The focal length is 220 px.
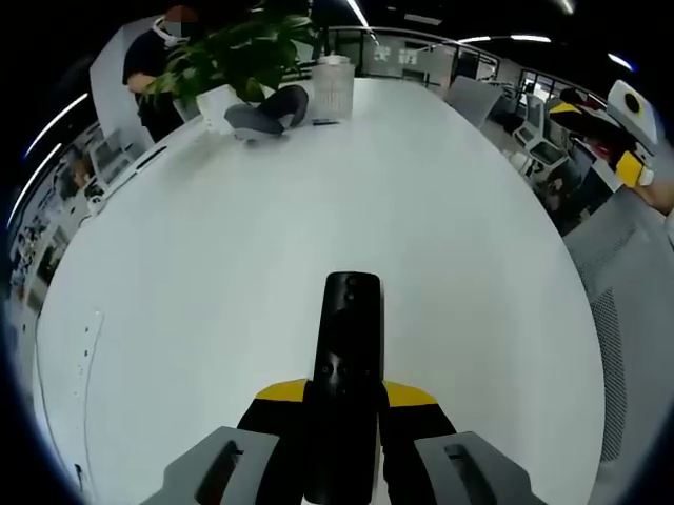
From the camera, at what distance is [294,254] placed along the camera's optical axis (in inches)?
7.27

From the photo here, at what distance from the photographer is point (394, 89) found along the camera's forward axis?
0.68 metres

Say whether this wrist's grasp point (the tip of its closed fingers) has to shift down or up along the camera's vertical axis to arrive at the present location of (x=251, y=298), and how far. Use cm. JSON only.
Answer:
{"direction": "up", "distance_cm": 2.9}

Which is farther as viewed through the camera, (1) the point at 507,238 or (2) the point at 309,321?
(1) the point at 507,238

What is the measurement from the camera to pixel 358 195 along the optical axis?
22.9 cm

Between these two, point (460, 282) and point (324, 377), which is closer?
point (324, 377)

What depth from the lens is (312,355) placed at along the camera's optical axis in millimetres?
137

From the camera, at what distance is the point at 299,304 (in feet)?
0.52

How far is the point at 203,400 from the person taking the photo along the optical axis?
11.3 cm

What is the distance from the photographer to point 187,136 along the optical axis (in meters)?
0.46

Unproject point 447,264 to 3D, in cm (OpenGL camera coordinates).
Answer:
(8.4, 0.5, -17.7)

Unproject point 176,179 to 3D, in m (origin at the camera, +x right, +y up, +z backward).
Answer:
(-0.314, 0.167, -0.290)

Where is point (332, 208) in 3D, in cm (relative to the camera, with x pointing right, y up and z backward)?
(-1.6, 6.2, -21.7)

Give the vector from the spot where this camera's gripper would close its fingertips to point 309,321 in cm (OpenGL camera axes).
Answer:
(-2.5, 1.5, -2.7)

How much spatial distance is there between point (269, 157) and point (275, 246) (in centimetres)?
19.3

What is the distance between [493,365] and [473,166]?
11.68 inches

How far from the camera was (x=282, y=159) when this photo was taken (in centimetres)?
28.5

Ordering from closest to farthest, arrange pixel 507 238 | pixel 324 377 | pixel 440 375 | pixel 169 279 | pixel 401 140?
pixel 324 377 < pixel 440 375 < pixel 169 279 < pixel 507 238 < pixel 401 140

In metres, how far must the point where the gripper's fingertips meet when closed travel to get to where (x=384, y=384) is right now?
0.03

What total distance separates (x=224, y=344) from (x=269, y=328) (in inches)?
1.48

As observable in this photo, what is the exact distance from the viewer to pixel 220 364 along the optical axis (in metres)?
0.13

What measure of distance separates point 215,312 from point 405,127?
1.449 ft

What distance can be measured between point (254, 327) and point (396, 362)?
0.10 metres

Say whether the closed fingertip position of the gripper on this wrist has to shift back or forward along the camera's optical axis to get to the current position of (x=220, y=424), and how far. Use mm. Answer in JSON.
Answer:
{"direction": "back", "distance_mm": 19}

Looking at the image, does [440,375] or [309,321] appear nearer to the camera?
[440,375]

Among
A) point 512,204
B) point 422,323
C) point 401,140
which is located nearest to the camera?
point 422,323

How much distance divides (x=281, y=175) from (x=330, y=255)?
0.494 ft
